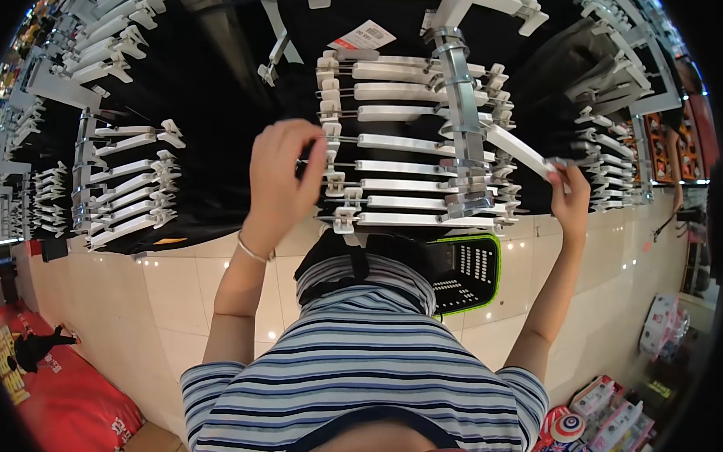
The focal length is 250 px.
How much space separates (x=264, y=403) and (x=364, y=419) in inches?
3.51

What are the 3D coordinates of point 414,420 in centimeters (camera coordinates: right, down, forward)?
(4.7, 16.1, 15.6)

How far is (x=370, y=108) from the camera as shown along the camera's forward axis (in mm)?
284

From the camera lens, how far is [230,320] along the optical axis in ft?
1.00

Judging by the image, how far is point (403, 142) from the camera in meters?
0.29

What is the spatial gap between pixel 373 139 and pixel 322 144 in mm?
77

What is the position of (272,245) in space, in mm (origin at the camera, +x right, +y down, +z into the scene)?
(-95, 21, 252)

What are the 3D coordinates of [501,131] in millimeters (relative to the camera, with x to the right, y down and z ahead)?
(170, -112, 250)

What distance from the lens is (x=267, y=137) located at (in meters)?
0.22

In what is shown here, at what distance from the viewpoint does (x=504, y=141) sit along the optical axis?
0.861 ft

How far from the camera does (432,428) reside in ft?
0.49

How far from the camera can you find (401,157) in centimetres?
34.7

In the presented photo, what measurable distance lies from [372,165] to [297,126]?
0.326 feet

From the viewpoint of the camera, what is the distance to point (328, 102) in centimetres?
28.8

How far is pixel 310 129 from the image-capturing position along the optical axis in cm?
22.7
